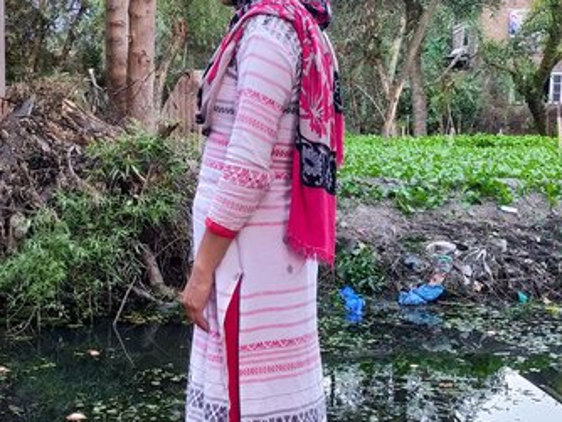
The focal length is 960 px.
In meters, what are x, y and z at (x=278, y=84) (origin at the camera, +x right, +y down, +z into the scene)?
(-0.01, -0.28, 2.13)

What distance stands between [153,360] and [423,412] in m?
1.57

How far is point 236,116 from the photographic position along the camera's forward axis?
6.99 feet

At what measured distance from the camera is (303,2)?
89.6 inches

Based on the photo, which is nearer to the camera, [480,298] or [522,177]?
[480,298]

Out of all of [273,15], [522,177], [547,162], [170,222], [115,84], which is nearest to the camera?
[273,15]

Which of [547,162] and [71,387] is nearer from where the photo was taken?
[71,387]

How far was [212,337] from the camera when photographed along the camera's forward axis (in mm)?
2179

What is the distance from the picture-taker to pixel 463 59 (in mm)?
27907

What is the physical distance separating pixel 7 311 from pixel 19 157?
48.9 inches

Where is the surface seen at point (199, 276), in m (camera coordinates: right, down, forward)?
(-0.19, 0.15, 2.16)

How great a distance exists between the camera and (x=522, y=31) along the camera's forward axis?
83.7 feet

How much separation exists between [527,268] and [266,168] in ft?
20.3

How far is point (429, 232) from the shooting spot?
824 cm

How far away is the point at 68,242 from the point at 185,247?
3.26ft

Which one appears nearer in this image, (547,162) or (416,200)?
(416,200)

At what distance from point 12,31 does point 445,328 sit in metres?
11.1

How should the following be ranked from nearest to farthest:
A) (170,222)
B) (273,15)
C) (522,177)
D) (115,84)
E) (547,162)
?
(273,15), (170,222), (115,84), (522,177), (547,162)

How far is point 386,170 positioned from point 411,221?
7.67 ft

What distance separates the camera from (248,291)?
7.11 feet

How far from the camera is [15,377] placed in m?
5.03

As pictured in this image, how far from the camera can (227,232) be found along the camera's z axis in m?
2.13

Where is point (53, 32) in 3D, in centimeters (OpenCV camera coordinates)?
(-396, -311, 1639)
